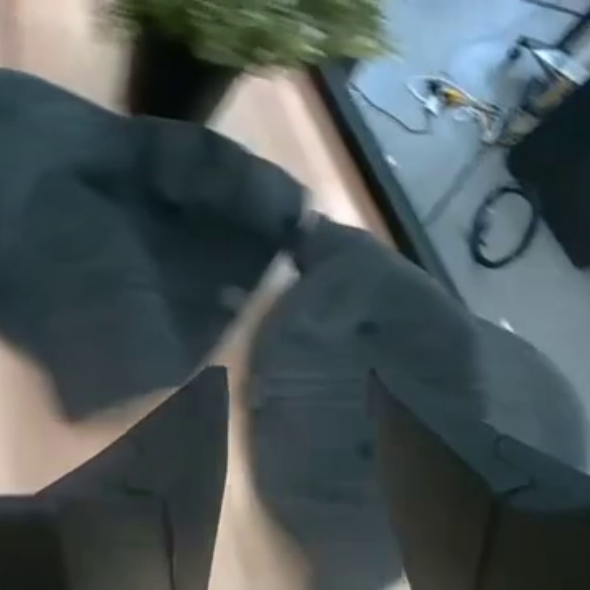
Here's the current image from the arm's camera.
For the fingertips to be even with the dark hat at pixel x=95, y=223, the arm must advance 152 mm.
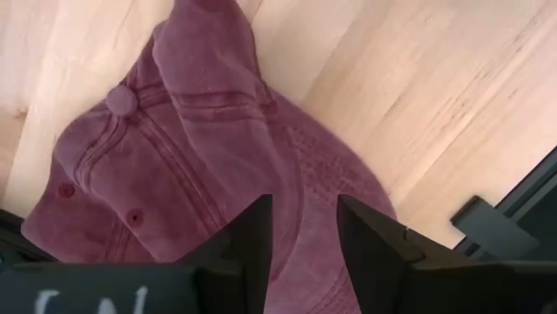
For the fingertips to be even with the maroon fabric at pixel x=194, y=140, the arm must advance 43 mm.
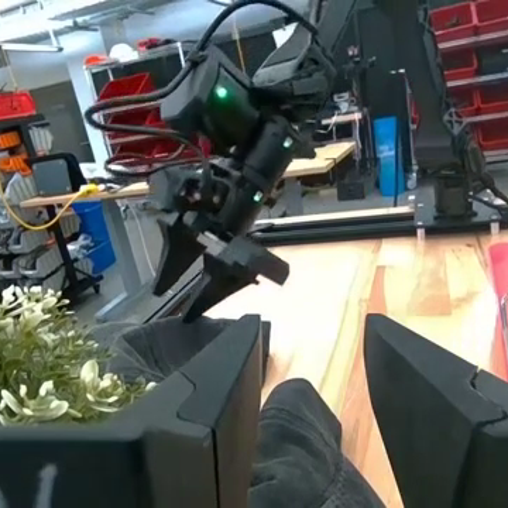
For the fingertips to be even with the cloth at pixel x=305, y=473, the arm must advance 115 mm.
